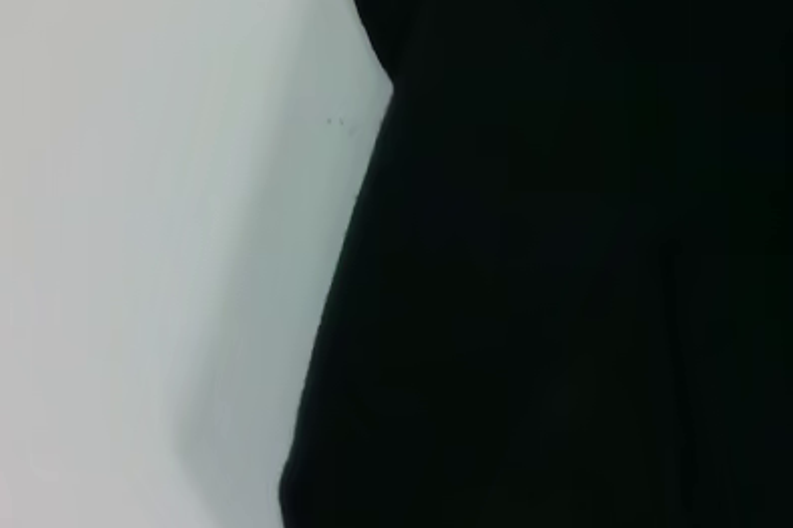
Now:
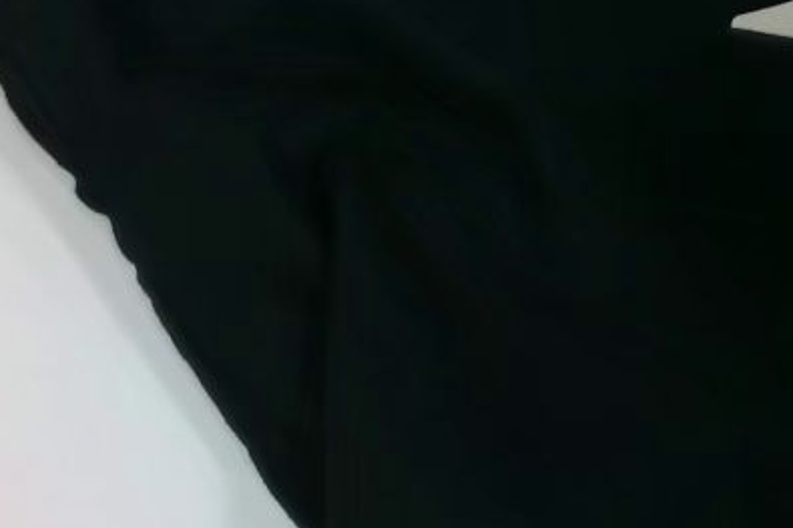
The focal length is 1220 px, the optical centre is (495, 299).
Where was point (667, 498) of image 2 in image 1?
[786, 143]
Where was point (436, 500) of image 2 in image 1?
[539, 70]
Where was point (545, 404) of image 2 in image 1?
[682, 2]
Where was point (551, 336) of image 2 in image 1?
out of view
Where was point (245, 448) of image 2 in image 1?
out of view
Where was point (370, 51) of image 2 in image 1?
out of view
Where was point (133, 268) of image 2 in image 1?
out of view
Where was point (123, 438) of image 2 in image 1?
out of view
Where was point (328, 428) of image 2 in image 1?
out of view
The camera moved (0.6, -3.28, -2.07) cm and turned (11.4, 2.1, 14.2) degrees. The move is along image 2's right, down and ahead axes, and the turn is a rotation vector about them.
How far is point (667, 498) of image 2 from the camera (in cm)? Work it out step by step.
Match in image 1: (786, 143)
Lens distortion: small
Corrected for the turn = (786, 143) rotated by (-11.4, -2.1, -14.2) degrees = (720, 325)
Disparity in y = 325 − 498 = -173 px
Pixels from centre = 325 − 299 = 26 px
Depth = (focal length × move down − pixels from centre × move ahead) / disparity = (1220 × (-3.28) − 26 × (-2.07)) / (-173) = (-4001.6 − (-53.82)) / (-173) = -3947.78 / (-173) = 22.8 cm
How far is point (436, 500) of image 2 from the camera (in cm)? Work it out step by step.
Match in image 1: (539, 70)
Lens distortion: small
Corrected for the turn = (539, 70) rotated by (-11.4, -2.1, -14.2) degrees = (467, 315)
Disparity in y = 315 − 500 = -185 px
Pixels from centre = 315 − 299 = 16 px
Depth = (focal length × move down − pixels from centre × move ahead) / disparity = (1220 × (-3.28) − 16 × (-2.07)) / (-185) = (-4001.6 − (-33.12)) / (-185) = -3968.48 / (-185) = 21.5 cm
